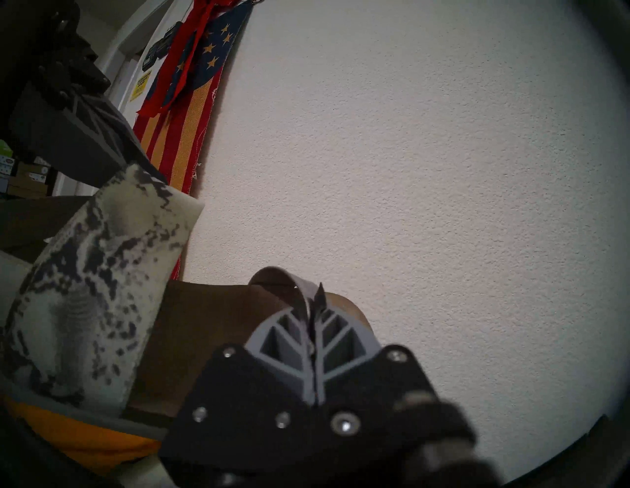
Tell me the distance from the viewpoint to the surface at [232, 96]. ~16.3in
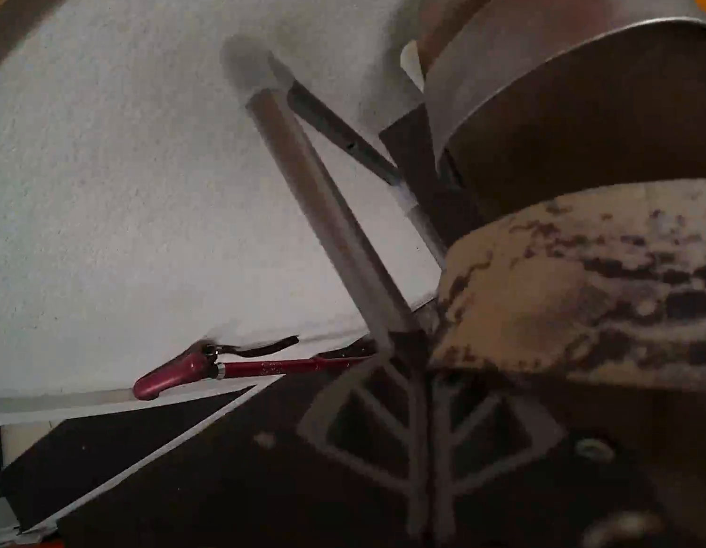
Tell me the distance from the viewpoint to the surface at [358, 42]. ~9.7in
